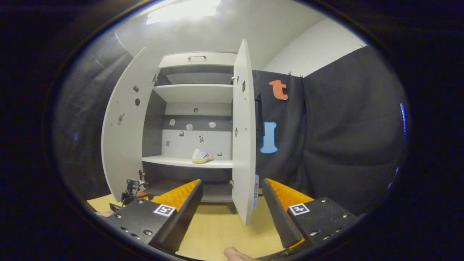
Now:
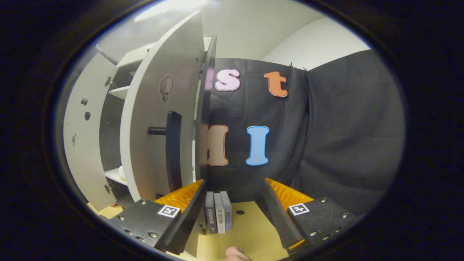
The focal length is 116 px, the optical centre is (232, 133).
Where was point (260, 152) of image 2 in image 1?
[270, 143]
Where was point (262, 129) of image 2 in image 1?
[271, 124]
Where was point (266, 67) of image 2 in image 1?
[271, 76]
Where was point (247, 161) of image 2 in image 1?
[261, 150]
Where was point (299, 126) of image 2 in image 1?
[299, 122]
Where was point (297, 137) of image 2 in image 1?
[298, 131]
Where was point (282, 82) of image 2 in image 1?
[283, 88]
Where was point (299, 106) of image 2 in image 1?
[298, 106]
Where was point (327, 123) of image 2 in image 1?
[321, 117]
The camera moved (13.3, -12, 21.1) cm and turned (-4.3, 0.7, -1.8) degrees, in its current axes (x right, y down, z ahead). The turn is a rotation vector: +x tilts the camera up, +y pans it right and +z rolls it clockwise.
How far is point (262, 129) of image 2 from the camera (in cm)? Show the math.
Match in image 1: (271, 124)
Lens distortion: small
Without the rotation = (271, 124) rotated by (4.3, -0.7, 1.8) degrees = (270, 116)
Shift in y = 116 − 129 = -13 px
Pixels from centre = 116 − 133 = -17 px
Depth = (focal length × move down − pixels from centre × move ahead) / shift = (116 × (-12) − (-17) × 21.1) / (-13) = (-1392 − (-358.7)) / (-13) = -1033.3 / (-13) = 79.5 cm
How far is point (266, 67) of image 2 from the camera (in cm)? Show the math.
Match in image 1: (271, 76)
Lens distortion: too large to triangulate
Estimated depth ≈ 83.5 cm
